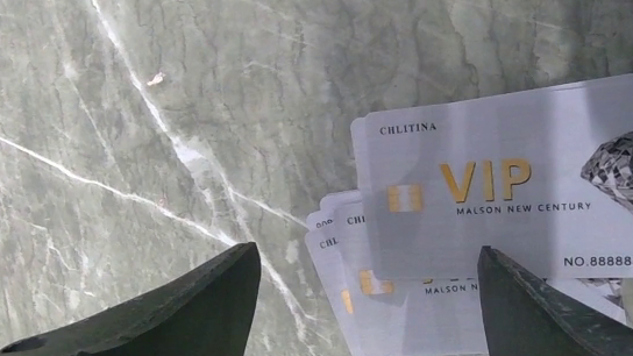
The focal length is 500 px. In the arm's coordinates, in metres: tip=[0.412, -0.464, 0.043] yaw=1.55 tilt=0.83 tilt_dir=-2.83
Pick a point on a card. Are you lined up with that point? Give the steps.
Card: pixel (493, 171)
Where the gripper would land if it went straight down: (387, 246)
Error right in the picture ≈ 0.033 m
Error up in the picture ≈ 0.025 m
Picture right, in the arm's axes = (cos(yaw), sin(yaw)) = (cos(1.55), sin(1.55)) = (0.021, 1.000)
Picture up, in the arm's axes = (-sin(yaw), cos(yaw)) = (-1.000, 0.021)
Move = error right × picture right + error up × picture up = 0.033 × (0.021, 1.000) + 0.025 × (-1.000, 0.021) = (-0.024, 0.034) m
Goal = tip + move = (0.412, -0.464) + (-0.024, 0.034) = (0.388, -0.430) m
Length of the move = √((-0.024)² + 0.034²) = 0.042 m
Lined up (within 0.02 m)? 0.042 ≥ 0.02, so no
